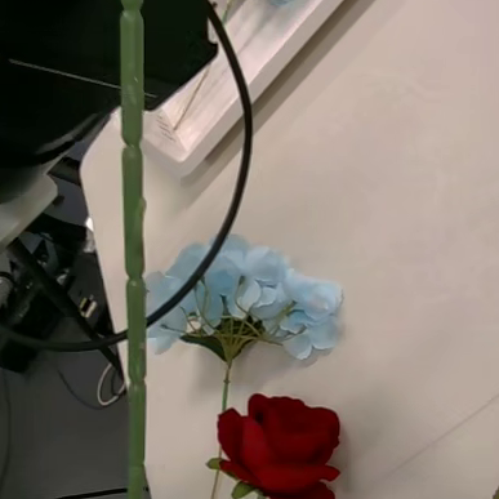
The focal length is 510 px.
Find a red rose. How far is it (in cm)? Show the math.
Location: (289, 453)
Endpoints: (223, 450), (327, 460)
Apparent size = √((327 − 223)² + (460 − 450)²) = 104 px
Physical size ≈ 7.0 cm
Distance = focal length × physical size ÷ apparent size = 510 × 7.0 ÷ 104 = 34.3 cm
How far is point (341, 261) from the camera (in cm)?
43.7
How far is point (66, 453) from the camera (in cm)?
214.0
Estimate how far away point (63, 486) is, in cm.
205.4
